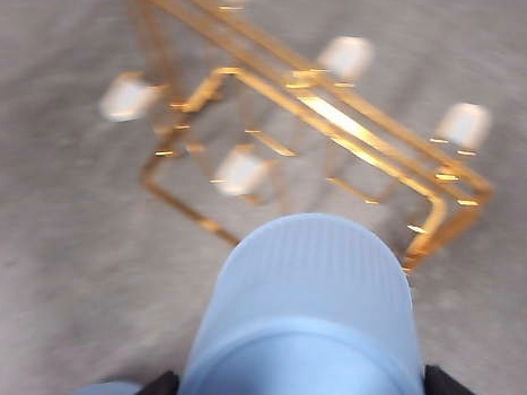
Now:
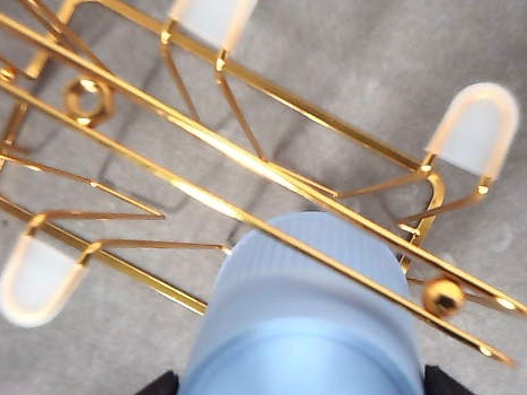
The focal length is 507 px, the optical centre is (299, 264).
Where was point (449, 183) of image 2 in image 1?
[445, 199]
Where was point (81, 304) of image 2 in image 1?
[193, 259]
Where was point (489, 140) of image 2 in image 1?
[469, 127]
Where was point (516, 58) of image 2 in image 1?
[491, 133]
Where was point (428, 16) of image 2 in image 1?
[437, 104]
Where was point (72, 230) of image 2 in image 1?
[194, 210]
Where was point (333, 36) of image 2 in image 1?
[377, 109]
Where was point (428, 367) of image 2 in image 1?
on the gripper
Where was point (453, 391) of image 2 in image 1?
on the gripper
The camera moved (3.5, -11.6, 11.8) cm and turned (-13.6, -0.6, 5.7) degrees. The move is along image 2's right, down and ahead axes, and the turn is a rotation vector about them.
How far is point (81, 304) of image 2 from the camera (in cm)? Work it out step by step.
Match in image 1: (193, 259)
Lens distortion: small
Corrected for the turn = (193, 259) rotated by (13.6, 0.6, -5.7) degrees = (190, 147)
Parallax in y = 147 - 304 = -157 px
Pixels from centre = 147 - 264 = -117 px
Depth = (focal length · move down - pixels from centre · move ahead) / parallax = (507 · (-11.6) - (-117) · 11.8) / (-157) = (-5881.2 - (-1380.6)) / (-157) = -4500.6 / (-157) = 28.7 cm
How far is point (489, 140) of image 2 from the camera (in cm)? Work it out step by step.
Match in image 1: (469, 127)
Lens distortion: small
Corrected for the turn = (469, 127) rotated by (13.6, 0.6, -5.7) degrees = (471, -34)
Parallax in y = -34 - 140 = -174 px
Pixels from centre = -34 - 264 = -298 px
Depth = (focal length · move down - pixels from centre · move ahead) / parallax = (507 · (-11.6) - (-298) · 11.8) / (-174) = (-5881.2 - (-3516.4)) / (-174) = -2364.8 / (-174) = 13.6 cm
